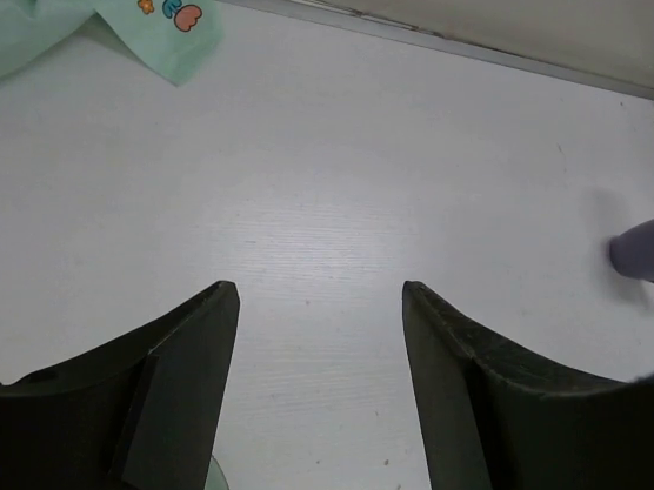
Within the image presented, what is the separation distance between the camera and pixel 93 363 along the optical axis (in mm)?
82

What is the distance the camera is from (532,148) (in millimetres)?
615

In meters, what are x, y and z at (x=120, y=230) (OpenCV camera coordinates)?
(-0.184, -0.013, 0.412)

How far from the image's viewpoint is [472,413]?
0.074 m

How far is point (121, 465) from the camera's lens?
0.071m

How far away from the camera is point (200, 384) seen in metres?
0.110

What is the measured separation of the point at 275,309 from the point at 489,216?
0.958 ft

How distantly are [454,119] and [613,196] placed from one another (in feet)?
0.913

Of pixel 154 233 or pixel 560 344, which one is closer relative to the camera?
pixel 154 233

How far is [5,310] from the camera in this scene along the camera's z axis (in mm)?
368

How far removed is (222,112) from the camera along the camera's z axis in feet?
1.544

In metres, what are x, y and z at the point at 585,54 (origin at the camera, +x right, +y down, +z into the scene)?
(0.392, -0.289, 0.681)

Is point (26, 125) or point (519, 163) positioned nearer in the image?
point (26, 125)

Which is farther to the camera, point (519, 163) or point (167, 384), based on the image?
point (519, 163)

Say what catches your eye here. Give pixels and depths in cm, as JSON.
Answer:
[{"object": "placemat", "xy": [132, 4], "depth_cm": 44.7}]

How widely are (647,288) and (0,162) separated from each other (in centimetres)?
77.9

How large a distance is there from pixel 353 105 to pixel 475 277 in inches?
9.66

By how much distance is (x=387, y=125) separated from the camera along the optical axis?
539 millimetres
